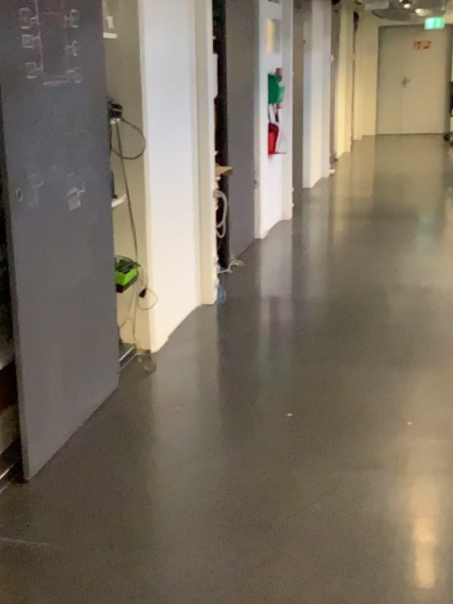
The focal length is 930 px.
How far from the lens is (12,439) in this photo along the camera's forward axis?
353cm

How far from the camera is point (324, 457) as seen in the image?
3.60 meters

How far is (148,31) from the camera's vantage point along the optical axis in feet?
14.9

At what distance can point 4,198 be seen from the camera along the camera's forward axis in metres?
3.19

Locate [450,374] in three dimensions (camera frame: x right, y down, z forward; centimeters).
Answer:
(106, 34, 448)

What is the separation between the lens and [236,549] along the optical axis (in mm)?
2940

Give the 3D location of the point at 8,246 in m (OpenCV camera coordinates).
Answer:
(-0.76, -0.19, 3.20)

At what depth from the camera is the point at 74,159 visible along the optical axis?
3734 millimetres

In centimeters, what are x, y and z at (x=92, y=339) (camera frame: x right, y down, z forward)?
(-59, 16, 402)

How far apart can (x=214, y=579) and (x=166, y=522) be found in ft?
1.28

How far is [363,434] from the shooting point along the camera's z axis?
3800mm

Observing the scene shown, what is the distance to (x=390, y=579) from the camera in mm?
2758

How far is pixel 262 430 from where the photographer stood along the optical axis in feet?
12.7
